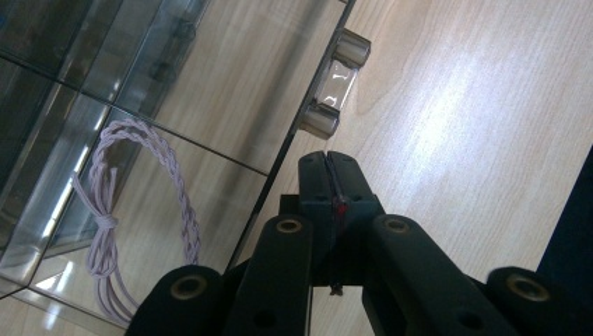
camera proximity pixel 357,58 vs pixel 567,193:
pixel 357,58
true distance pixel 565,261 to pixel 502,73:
4 inches
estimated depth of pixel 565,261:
6 inches
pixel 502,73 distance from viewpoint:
7 inches
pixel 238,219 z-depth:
7 inches
